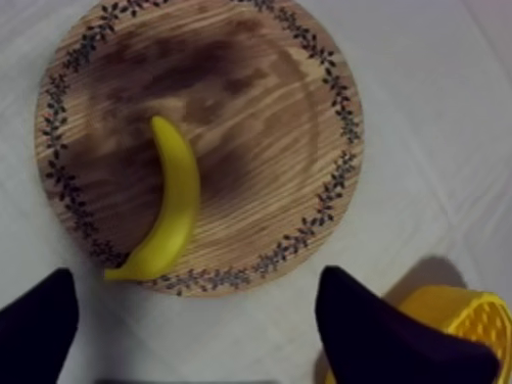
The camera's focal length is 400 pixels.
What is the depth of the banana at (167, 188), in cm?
33.2
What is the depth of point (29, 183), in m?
0.333
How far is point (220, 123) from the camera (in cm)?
35.1
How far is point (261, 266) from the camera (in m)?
0.356
